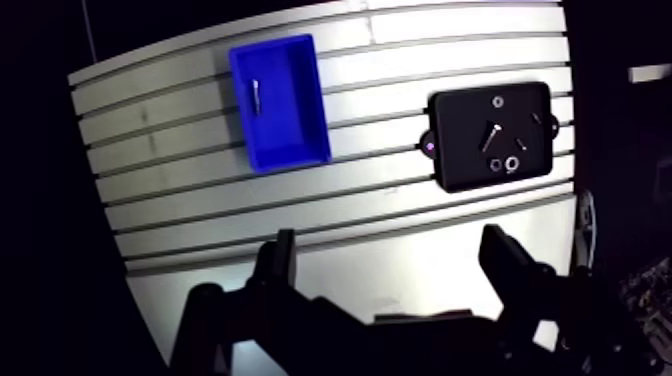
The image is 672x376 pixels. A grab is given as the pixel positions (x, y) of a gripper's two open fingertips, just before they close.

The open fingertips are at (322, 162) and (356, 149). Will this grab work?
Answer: No

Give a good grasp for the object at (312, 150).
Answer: [[300, 99], [336, 87]]

